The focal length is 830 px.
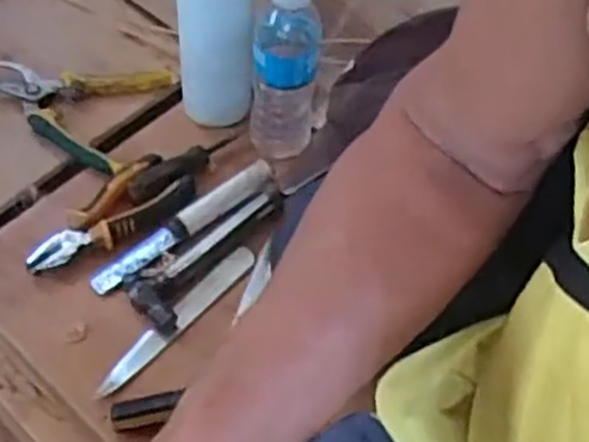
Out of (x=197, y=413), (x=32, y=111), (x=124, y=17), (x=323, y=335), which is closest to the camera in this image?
(x=197, y=413)

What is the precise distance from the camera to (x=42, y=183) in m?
0.729

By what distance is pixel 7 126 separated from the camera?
75.5 centimetres

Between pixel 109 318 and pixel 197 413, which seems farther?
pixel 109 318

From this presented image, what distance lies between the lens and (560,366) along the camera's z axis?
351 millimetres

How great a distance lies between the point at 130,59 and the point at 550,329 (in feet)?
1.903

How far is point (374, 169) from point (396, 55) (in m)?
0.219

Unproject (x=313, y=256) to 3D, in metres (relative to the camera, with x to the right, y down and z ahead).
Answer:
(0.008, 0.016, 0.377)

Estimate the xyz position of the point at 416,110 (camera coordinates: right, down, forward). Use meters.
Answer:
(0.056, -0.051, 0.393)

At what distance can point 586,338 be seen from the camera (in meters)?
0.338

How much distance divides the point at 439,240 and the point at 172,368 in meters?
0.297

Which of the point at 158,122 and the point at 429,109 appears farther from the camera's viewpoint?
the point at 158,122

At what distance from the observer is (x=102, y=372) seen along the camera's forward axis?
24.45 inches

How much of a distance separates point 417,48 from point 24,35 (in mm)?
438

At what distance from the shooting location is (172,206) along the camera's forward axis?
71.1 cm

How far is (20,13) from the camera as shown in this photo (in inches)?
33.42

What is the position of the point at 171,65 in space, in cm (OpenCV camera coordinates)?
(-12.2, -15.5, 81.4)

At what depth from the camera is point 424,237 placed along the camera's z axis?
391 mm

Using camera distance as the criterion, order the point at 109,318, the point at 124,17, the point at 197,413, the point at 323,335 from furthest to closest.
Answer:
the point at 124,17, the point at 109,318, the point at 323,335, the point at 197,413

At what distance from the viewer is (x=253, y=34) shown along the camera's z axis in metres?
0.677

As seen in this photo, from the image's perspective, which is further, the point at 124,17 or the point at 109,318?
the point at 124,17

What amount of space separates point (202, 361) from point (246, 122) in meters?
0.245

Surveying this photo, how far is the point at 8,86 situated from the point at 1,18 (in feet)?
0.357
